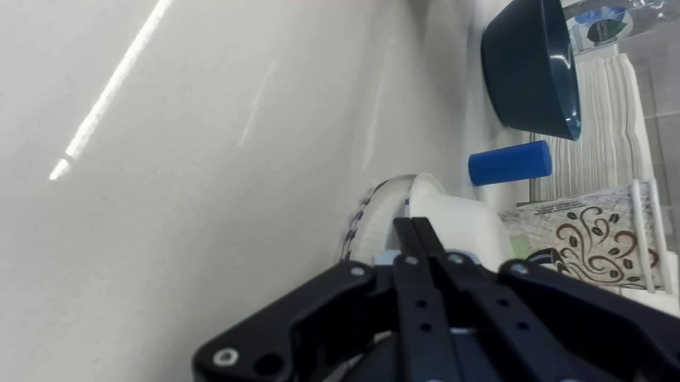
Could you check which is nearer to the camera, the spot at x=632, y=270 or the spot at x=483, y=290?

the spot at x=483, y=290

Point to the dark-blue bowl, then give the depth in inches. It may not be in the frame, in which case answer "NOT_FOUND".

x=523, y=79, 15.0 inches

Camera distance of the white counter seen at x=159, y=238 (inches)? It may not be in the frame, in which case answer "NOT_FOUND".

5.0 inches

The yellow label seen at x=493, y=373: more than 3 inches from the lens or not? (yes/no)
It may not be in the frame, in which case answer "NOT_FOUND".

NOT_FOUND

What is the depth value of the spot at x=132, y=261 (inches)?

4.7 inches

